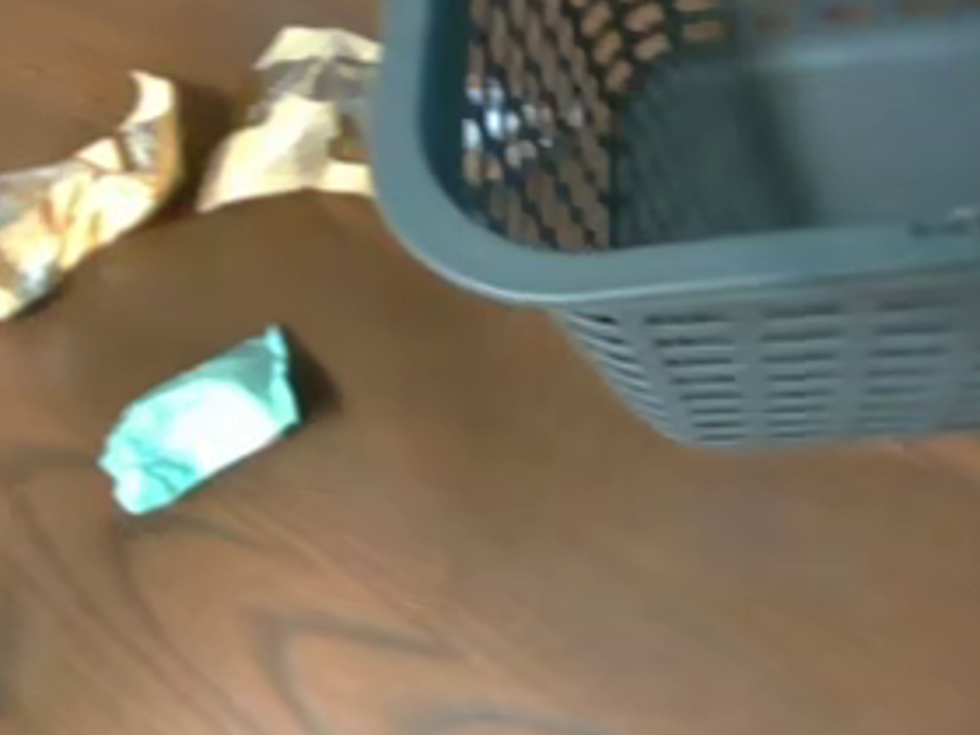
Is the tan wrapper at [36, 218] closer to the image's left edge than to its right edge? Answer: yes
If a vertical line is drawn on the image halfway between the teal packet at [215, 414] and the tan wrapper, is the tan wrapper to its left or right? Answer: left
